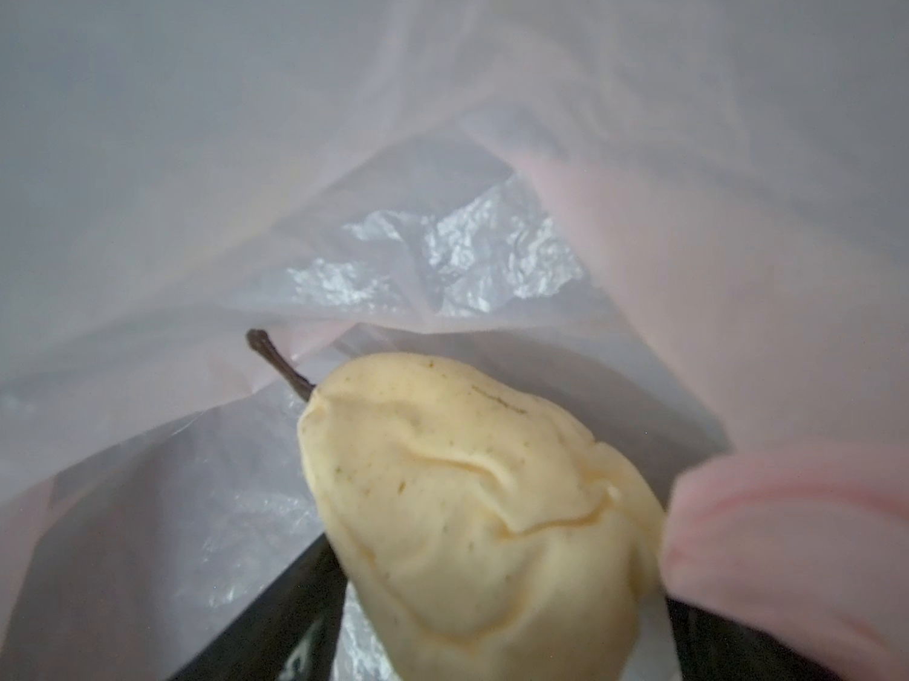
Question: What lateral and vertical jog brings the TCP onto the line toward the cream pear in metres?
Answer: Left: 0.005 m, up: 0.020 m

